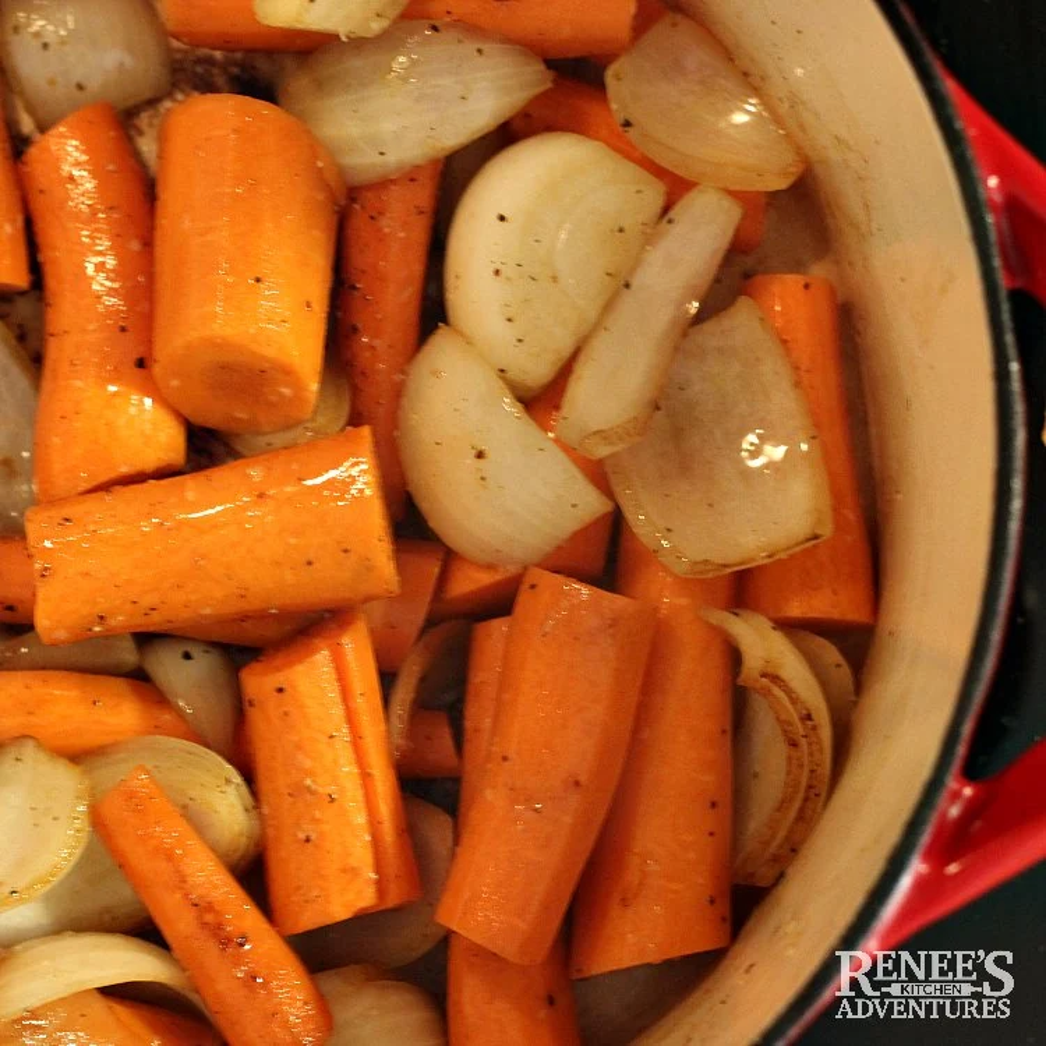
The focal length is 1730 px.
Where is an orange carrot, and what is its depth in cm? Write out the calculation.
Position in the image: (667, 791)
Edge pixels: (646, 963), (692, 582)
Size in pixels = √((692 − 646)² + (963 − 582)²) = 384 px
Physical size ≈ 6.7 cm
Distance = focal length × physical size ÷ size in pixels = 1730 × 6.7 ÷ 384 = 30.2 cm
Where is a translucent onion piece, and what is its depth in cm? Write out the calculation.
Position in the image: (725, 453)
Edge pixels: (711, 573), (745, 300)
Size in pixels = √((745 − 711)² + (573 − 300)²) = 275 px
Physical size ≈ 4.9 cm
Distance = focal length × physical size ÷ size in pixels = 1730 × 4.9 ÷ 275 = 30.8 cm
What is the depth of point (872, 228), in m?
0.303
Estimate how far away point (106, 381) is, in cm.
30.7
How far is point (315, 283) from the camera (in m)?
0.305
